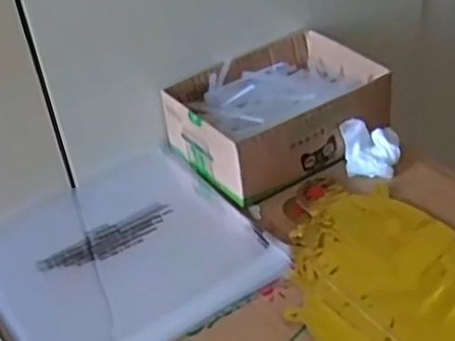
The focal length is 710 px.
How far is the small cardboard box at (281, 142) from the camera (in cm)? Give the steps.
Endpoints: (184, 157), (382, 65)
Actual size ≈ 21.3 cm
Apparent size = √((382 − 184)² + (157 − 65)²) = 218 px
Distance = focal length × actual size ÷ apparent size = 710 × 21.3 ÷ 218 = 69.4 cm
